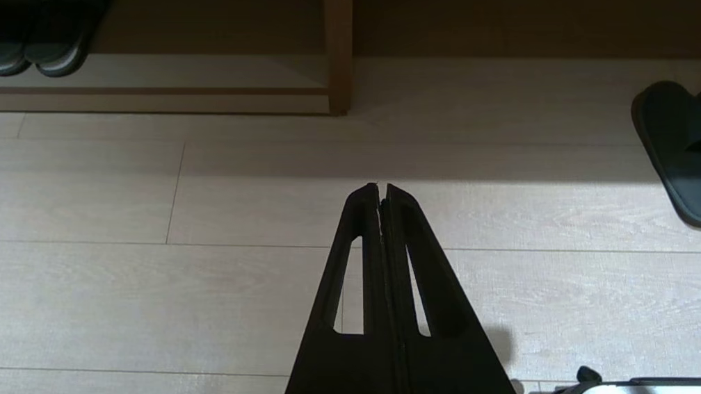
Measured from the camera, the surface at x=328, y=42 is 67.6 cm away.
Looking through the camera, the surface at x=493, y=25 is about 91.8 cm away.
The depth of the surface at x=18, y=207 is 75.2 cm.
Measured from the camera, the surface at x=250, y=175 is 78.1 cm away.
